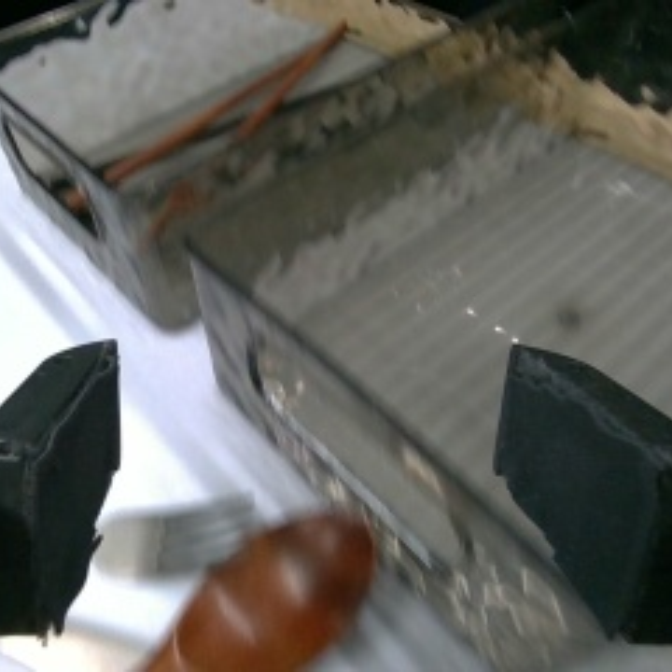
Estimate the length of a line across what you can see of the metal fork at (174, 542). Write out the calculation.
Physical size ≈ 2.1 cm
Opposite edges: (169, 508), (180, 572)
Size in pixels = sqrt((180 - 169)^2 + (572 - 508)^2) = 65 px
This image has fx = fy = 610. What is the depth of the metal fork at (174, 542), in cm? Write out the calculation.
Depth = focal length * physical size / size in pixels = 610 * 2.1 / 65 = 19.7 cm
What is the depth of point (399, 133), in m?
0.229
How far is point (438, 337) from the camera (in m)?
0.247
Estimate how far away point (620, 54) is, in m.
0.294
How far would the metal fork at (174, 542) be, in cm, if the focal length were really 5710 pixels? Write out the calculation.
Depth = focal length * physical size / size in pixels = 5710 * 2.1 / 65 = 184.5 cm
